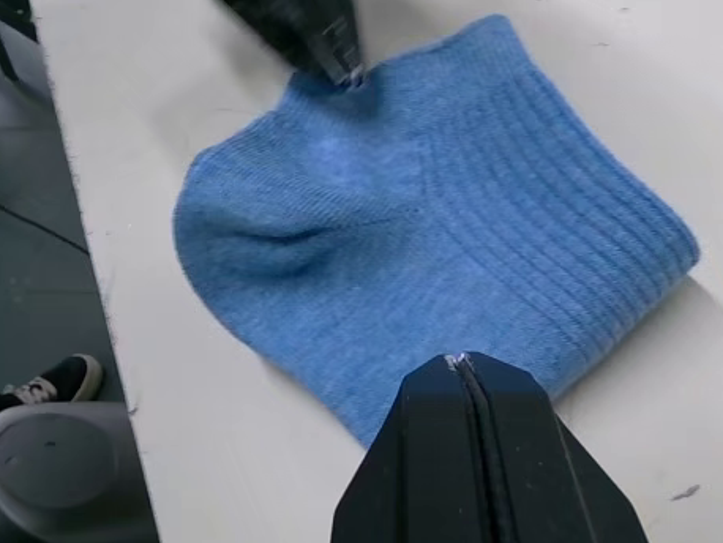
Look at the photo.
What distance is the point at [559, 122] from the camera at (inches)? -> 5.7 inches.
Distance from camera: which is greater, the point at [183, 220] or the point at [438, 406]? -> The point at [183, 220].
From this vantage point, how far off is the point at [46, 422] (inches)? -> 12.5 inches.
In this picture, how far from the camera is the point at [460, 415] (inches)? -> 2.9 inches.
